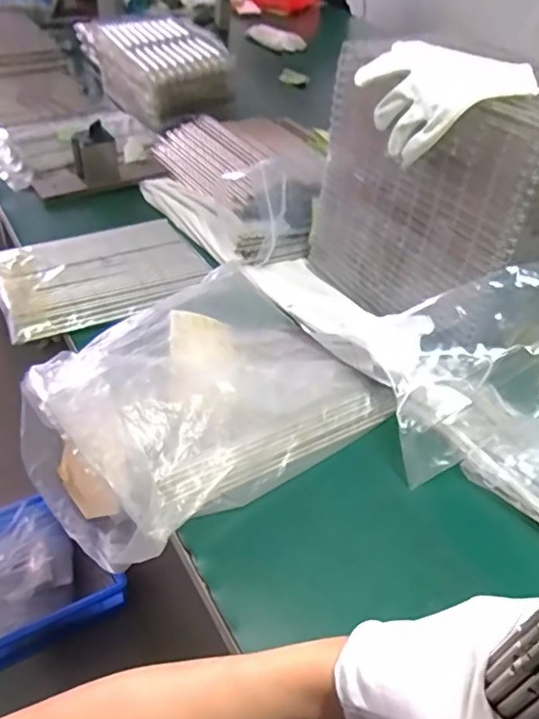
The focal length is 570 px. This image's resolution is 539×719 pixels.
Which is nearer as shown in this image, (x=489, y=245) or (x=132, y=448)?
(x=132, y=448)

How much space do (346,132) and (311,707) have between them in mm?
611

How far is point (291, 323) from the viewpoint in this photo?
715 millimetres

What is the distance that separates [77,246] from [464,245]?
476mm

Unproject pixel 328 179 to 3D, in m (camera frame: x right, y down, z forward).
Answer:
(0.070, -0.214, 0.750)

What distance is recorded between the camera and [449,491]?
1.813 feet

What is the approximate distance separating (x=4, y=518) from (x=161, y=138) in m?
0.787

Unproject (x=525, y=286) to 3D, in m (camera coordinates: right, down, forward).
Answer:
(0.244, -0.065, 0.582)

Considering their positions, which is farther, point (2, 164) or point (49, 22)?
point (49, 22)

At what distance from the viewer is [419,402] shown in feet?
1.850

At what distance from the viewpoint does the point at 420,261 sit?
66.0 cm

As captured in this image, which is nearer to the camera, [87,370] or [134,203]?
[87,370]

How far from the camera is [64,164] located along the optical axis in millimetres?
966

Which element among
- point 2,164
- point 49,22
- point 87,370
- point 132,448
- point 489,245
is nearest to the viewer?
point 132,448

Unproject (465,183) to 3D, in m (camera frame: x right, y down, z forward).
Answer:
(0.184, -0.160, 0.585)

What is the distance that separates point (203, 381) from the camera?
53.8cm

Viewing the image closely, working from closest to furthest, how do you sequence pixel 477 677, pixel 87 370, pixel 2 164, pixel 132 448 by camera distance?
pixel 477 677, pixel 132 448, pixel 87 370, pixel 2 164

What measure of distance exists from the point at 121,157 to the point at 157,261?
334 millimetres

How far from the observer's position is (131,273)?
2.406 feet

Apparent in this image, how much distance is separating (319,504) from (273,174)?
1.440 feet

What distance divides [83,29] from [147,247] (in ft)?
2.442

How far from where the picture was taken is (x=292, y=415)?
1.846ft

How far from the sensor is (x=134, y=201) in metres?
0.936
